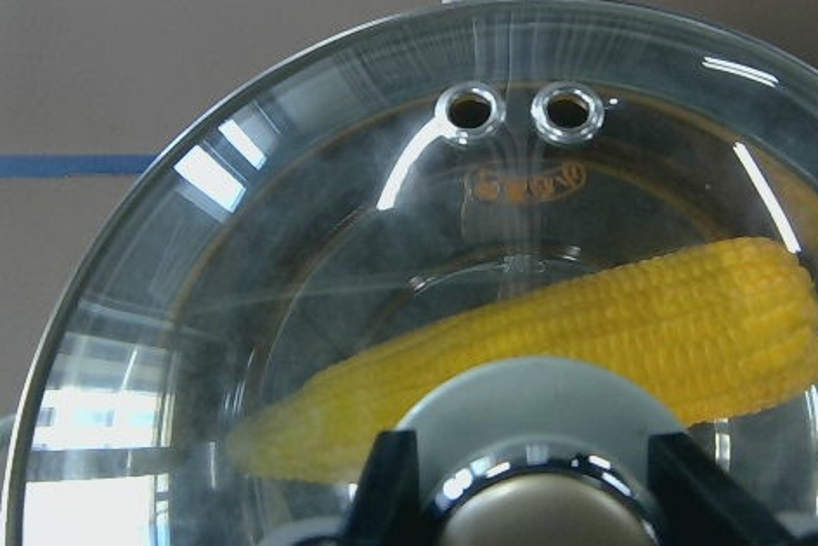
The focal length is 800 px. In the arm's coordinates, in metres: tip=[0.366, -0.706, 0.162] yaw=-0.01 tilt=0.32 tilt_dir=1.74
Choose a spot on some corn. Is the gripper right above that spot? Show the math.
Corn: pixel (709, 326)
Going straight down, the gripper lands at: (534, 470)
Gap right in the picture ~ 0.050 m
Gap up in the picture ~ 0.029 m
Picture right, in the arm's axes = (cos(yaw), sin(yaw)) = (cos(-0.01), sin(-0.01)) = (1.000, -0.010)
Picture up, in the arm's axes = (-sin(yaw), cos(yaw)) = (0.010, 1.000)
Move = gap right * picture right + gap up * picture up = 0.050 * (1.000, -0.010) + 0.029 * (0.010, 1.000) = (0.050, 0.029) m
Target = tip + move = (0.366, -0.706) + (0.050, 0.029) = (0.416, -0.677) m
Length of the move = sqrt(0.050**2 + 0.029**2) = 0.058 m
Lined up (within 0.02 m)? 0.058 >= 0.02, so no
